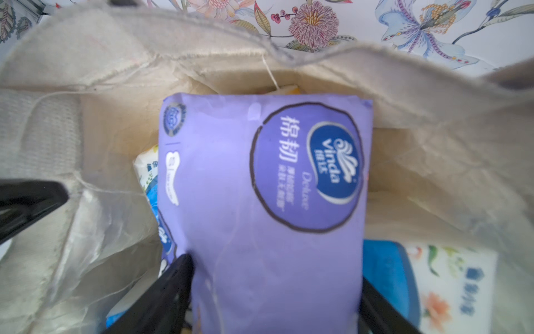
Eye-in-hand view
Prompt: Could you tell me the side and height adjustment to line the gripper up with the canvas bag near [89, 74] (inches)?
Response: left 3.3, then up 3.2

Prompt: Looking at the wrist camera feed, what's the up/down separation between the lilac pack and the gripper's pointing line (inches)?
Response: up 1.8

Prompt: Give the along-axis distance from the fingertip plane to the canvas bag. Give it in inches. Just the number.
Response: 1.4

